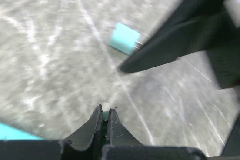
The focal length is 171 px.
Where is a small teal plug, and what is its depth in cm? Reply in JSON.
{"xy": [126, 38], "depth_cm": 28.9}
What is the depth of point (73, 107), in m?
0.25
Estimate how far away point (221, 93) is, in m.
0.35
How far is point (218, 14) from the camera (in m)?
0.11
